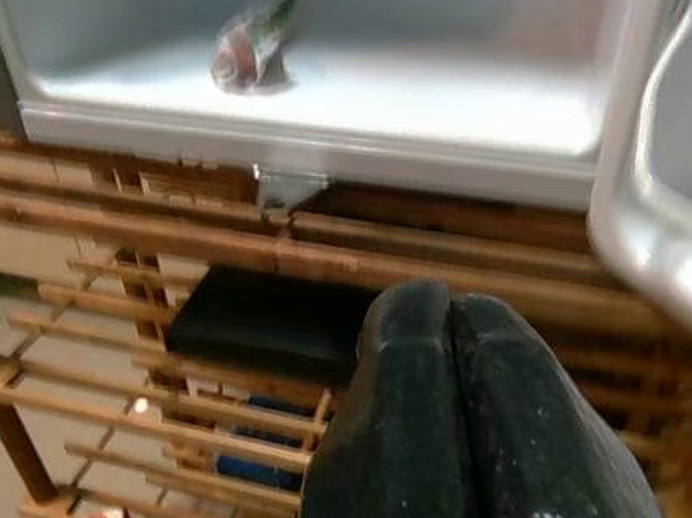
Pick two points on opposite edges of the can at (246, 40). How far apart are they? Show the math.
True size ≈ 4.8 cm
Opposite edges: (217, 38), (286, 44)
Size in pixels = sqrt((286 - 217)^2 + (44 - 38)^2) = 69 px
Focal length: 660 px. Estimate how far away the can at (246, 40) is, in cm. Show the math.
Depth = focal length * true size / size in pixels = 660 * 4.8 / 69 = 45.9 cm
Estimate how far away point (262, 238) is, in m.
0.358
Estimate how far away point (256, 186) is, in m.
0.365
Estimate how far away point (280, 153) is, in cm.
34.2
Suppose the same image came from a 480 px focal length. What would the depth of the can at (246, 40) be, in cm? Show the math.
Depth = focal length * true size / size in pixels = 480 * 4.8 / 69 = 33.4 cm
